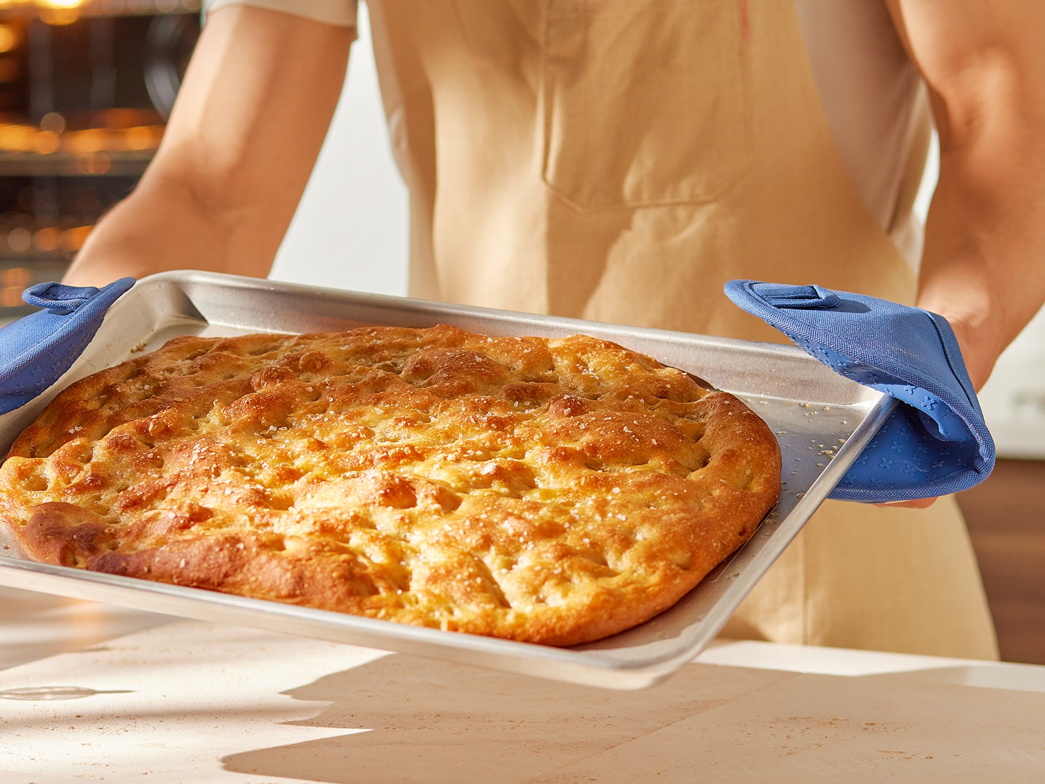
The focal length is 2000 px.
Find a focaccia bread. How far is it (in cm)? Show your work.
Location: (401, 476)
Opposite edges: (3, 470), (773, 488)
Span in the image = sqrt((773 - 3)**2 + (488 - 470)**2) = 770 px
Real span ~ 34.6 cm
Depth = focal length * real span / span in the image = 2000 * 34.6 / 770 = 89.9 cm
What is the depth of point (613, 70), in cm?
130.3
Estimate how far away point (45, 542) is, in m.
0.868
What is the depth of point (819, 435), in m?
0.938
